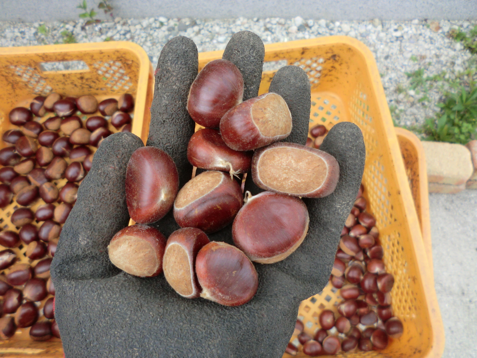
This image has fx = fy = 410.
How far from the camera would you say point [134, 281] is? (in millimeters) 233
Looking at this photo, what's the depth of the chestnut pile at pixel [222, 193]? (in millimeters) 238
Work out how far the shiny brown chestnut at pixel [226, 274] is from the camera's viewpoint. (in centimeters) 21.3
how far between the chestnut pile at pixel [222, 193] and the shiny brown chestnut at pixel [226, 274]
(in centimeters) 4.8
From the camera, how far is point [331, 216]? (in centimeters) 25.1
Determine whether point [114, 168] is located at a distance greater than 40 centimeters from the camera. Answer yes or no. no
